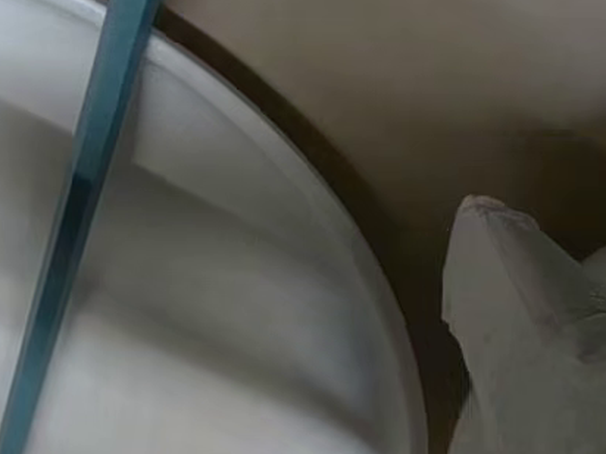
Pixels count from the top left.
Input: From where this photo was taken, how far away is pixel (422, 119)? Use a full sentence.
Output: The estimated depth of pixel (422, 119) from the camera is 18.2 centimetres.
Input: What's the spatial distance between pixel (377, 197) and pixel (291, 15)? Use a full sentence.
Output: The actual distance between pixel (377, 197) and pixel (291, 15) is close to 3.9 centimetres.
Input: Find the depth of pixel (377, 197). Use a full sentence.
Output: Pixel (377, 197) sits 18.9 centimetres from the camera.
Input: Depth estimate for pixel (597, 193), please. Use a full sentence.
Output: The scene depth at pixel (597, 193) is 18.9 centimetres.
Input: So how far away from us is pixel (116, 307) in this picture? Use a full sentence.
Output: The camera sees pixel (116, 307) at a depth of 19.2 centimetres.
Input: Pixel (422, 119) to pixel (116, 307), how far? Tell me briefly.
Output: Straight-line distance, pixel (422, 119) to pixel (116, 307): 6.9 centimetres.
